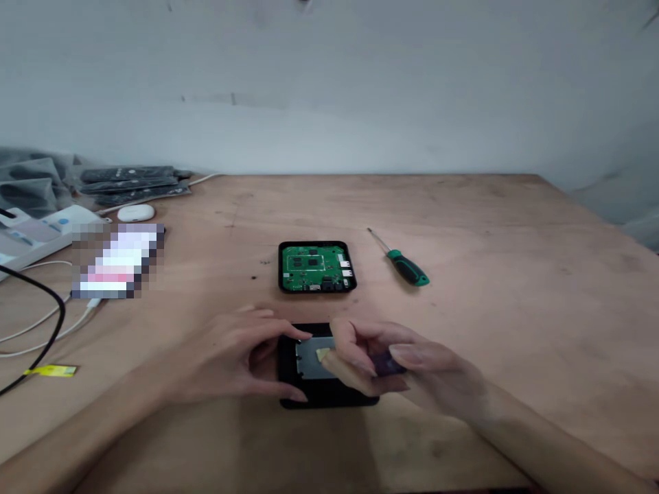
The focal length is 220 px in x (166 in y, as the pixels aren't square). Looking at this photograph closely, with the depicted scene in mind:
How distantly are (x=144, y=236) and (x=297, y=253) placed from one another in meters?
0.271

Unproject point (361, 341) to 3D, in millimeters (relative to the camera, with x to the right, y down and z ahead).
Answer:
(26, 106, 190)

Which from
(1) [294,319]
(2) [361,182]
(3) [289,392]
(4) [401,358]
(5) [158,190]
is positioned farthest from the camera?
(2) [361,182]

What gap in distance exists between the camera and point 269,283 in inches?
12.18

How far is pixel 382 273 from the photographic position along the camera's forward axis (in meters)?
0.358

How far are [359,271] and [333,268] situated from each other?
0.152 ft

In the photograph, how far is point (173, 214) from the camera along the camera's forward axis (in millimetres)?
368

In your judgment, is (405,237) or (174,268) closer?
(174,268)

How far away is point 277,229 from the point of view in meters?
0.382

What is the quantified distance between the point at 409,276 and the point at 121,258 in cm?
44.9

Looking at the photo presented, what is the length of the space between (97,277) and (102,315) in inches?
3.06

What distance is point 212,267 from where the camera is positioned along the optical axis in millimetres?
312

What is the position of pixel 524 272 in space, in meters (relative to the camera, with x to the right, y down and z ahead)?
(0.301, 0.054, 0.405)

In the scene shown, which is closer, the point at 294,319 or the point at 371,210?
the point at 294,319

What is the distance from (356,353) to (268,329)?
0.097m

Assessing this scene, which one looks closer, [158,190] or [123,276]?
[123,276]

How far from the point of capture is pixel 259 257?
1.109ft

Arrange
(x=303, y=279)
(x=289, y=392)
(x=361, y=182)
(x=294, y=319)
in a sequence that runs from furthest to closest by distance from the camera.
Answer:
(x=361, y=182) > (x=303, y=279) > (x=294, y=319) > (x=289, y=392)

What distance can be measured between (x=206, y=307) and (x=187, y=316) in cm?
2.8

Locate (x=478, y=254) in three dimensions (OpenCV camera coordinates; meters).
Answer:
(0.245, 0.018, 0.417)

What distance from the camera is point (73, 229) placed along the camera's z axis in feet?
0.942

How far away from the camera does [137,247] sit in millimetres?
310

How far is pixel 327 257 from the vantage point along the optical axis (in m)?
0.348
